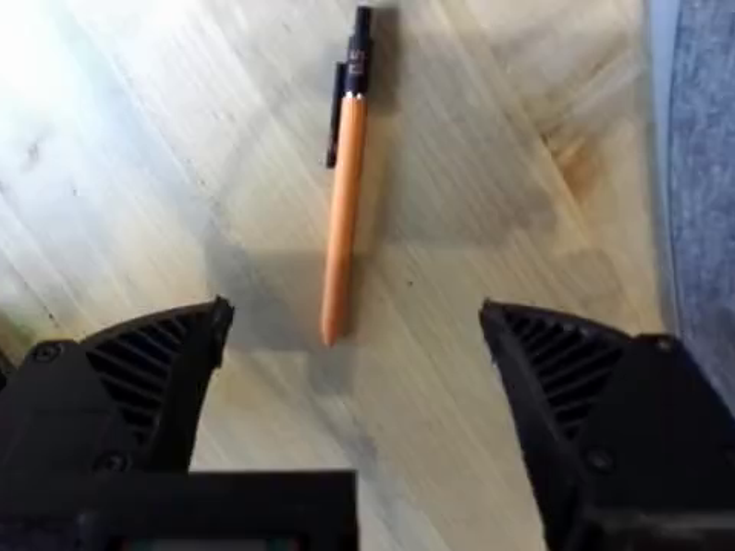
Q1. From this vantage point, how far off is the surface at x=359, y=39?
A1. About 21.7 cm

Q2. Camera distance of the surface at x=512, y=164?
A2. About 23.5 cm

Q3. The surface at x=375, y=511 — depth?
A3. About 29.6 cm

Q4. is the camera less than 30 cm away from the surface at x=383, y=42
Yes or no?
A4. Yes

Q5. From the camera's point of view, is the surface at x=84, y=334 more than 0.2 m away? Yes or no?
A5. Yes

